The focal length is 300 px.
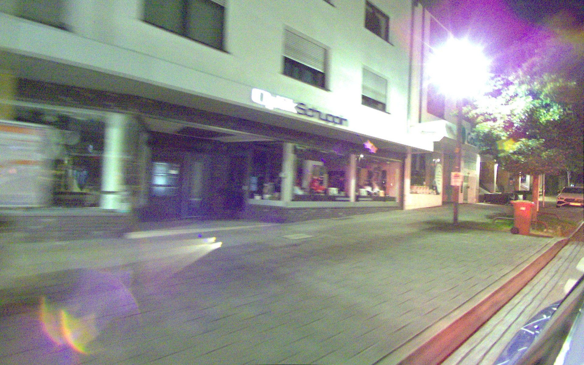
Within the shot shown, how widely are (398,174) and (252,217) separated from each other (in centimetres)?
773

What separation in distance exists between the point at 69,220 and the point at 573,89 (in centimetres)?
1284

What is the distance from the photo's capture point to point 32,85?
19.2 ft

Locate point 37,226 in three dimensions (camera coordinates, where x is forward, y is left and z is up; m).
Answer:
(5.88, 4.87, -0.89)

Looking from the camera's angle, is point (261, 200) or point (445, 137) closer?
point (261, 200)

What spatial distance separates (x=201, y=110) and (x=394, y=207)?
969 cm

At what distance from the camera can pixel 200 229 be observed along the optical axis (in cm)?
752

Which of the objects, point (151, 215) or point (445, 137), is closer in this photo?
point (151, 215)

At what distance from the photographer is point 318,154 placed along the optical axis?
1767 cm

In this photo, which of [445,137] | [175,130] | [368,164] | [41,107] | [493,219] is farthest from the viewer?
[368,164]

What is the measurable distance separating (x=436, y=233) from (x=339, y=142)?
15.2 feet

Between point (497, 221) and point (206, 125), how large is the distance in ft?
33.0

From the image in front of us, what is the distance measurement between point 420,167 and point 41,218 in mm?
16312

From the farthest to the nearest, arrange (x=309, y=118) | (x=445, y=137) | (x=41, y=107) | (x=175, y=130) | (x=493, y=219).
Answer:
1. (x=445, y=137)
2. (x=493, y=219)
3. (x=175, y=130)
4. (x=309, y=118)
5. (x=41, y=107)

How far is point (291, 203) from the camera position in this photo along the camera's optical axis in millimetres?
9578

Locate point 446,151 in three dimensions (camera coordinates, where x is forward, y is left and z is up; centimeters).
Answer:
(1703, -897, 149)

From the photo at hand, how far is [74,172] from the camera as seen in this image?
1549 cm

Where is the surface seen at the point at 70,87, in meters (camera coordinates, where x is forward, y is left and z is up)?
(6.09, 4.39, 1.78)

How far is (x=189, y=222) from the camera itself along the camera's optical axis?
27.4 ft

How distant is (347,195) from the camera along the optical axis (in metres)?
11.6

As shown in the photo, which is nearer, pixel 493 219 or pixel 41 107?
pixel 41 107

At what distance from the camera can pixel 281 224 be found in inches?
355

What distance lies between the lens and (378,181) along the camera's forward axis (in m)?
14.2
